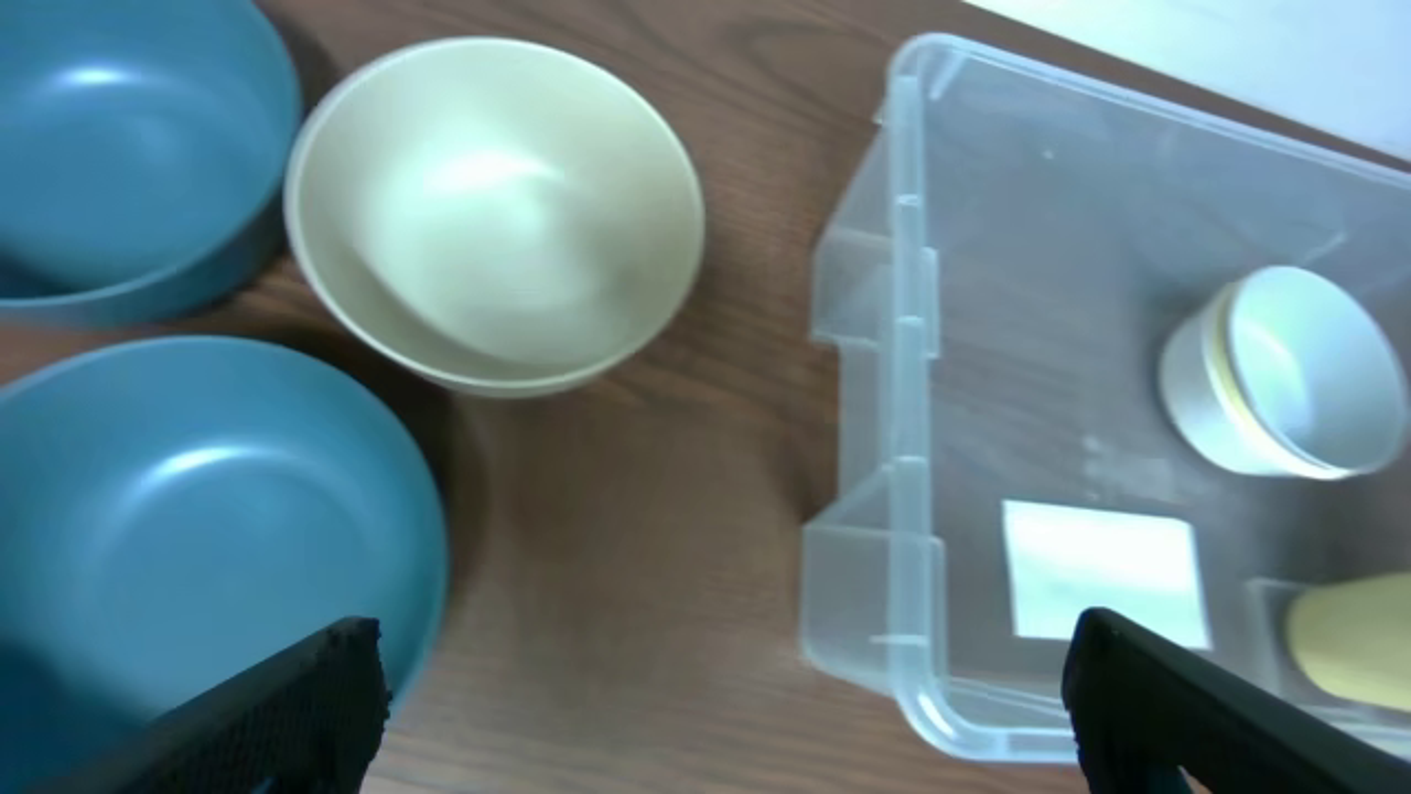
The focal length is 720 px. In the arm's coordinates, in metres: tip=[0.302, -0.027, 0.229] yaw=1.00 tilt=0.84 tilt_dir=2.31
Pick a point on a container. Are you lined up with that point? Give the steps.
Container: at (1061, 208)
Going straight down, the gripper lands at: (554, 652)
Gap right in the image ≈ 0.248 m
Gap up in the image ≈ 0.233 m
Image right, in the arm's axes = (cos(yaw), sin(yaw)) = (cos(1.00), sin(1.00)) = (0.540, 0.841)
Image up, in the arm's axes = (-sin(yaw), cos(yaw)) = (-0.841, 0.540)
Move = gap right · image right + gap up · image up = 0.248 · (0.540, 0.841) + 0.233 · (-0.841, 0.540) = (-0.062, 0.334) m
Target = tip + move = (0.302, -0.027) + (-0.062, 0.334) = (0.240, 0.307) m
Distance to move = √((-0.062)² + 0.334²) = 0.340 m
Lined up (within 0.02 m)? 0.340 ≥ 0.02, so no
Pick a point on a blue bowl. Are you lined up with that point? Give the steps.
Blue bowl: at (148, 84)
Going straight down, the gripper lands at: (554, 652)
Gap right in the image ≈ -0.212 m
Gap up in the image ≈ 0.251 m
Image right, in the arm's axes = (cos(yaw), sin(yaw)) = (cos(1.00), sin(1.00)) = (0.540, 0.841)
Image up, in the arm's axes = (-sin(yaw), cos(yaw)) = (-0.841, 0.540)
Move = gap right · image right + gap up · image up = -0.212 · (0.540, 0.841) + 0.251 · (-0.841, 0.540) = (-0.326, -0.043) m
Target = tip + move = (0.302, -0.027) + (-0.326, -0.043) = (-0.024, -0.070) m
Distance to move = √((-0.326)² + (-0.043)²) = 0.329 m
Lined up (within 0.02 m)? 0.329 ≥ 0.02, so no
